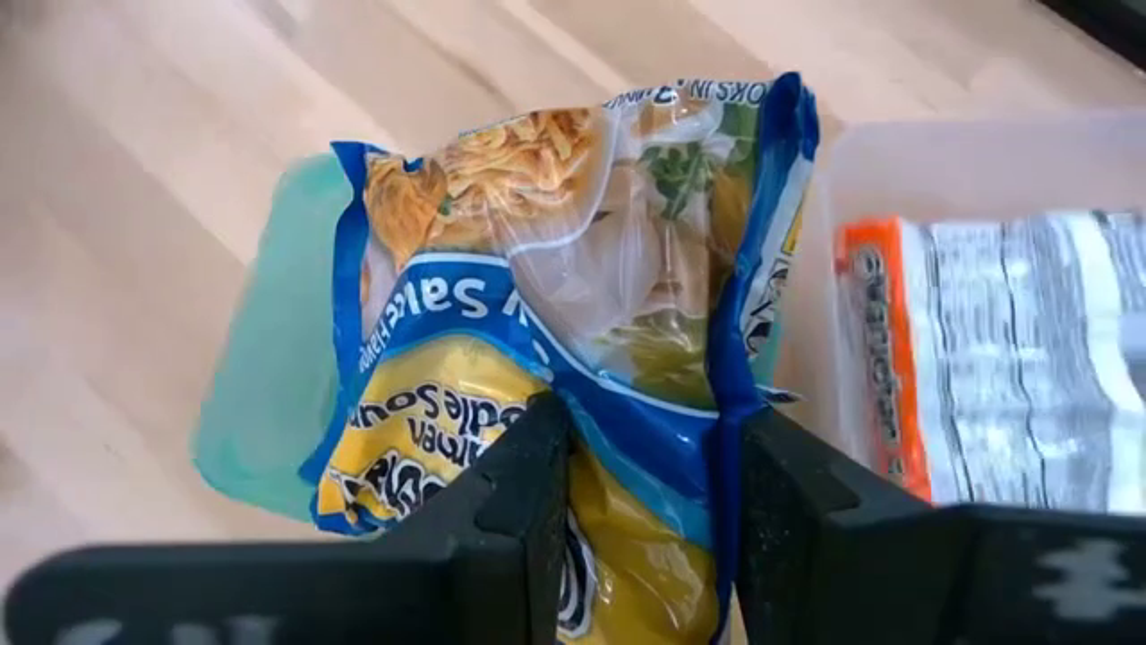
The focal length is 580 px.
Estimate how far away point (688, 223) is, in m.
0.094
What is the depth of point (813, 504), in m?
0.063
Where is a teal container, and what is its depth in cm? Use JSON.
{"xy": [264, 418], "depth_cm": 26.7}
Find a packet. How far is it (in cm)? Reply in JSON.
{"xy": [559, 251], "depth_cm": 10.0}
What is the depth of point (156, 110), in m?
0.289
